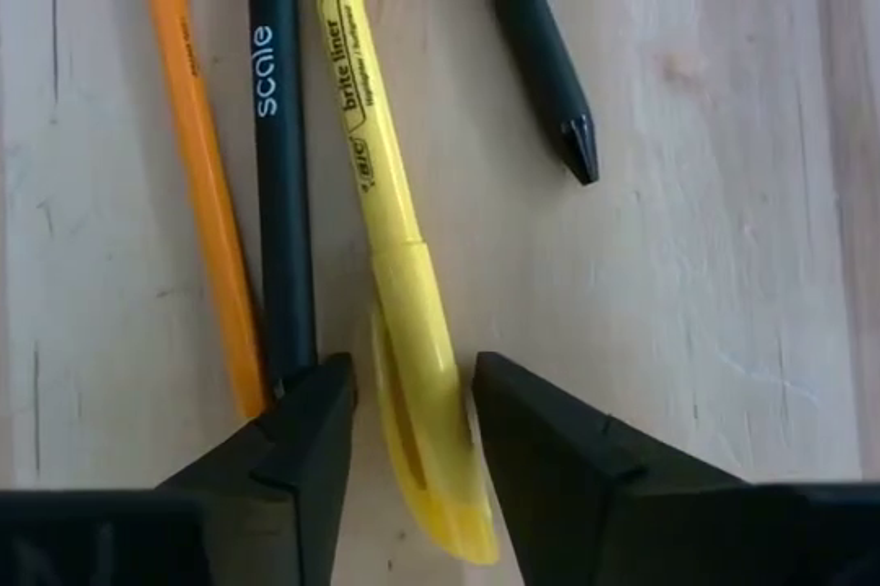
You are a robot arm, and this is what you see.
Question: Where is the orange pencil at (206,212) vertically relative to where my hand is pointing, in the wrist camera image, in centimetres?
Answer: Offset is 3.7 centimetres up.

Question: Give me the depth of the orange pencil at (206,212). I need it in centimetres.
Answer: I'd estimate 9.2 centimetres.

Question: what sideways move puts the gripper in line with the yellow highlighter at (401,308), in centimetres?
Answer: Around 0.6 centimetres to the left.

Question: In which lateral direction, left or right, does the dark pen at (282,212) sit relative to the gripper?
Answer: Left, I think.

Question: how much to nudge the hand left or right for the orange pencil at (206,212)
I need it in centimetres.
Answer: Looks like 4.0 centimetres to the left.

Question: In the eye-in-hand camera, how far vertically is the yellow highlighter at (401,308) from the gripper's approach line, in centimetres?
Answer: Estimate: 2.3 centimetres up.

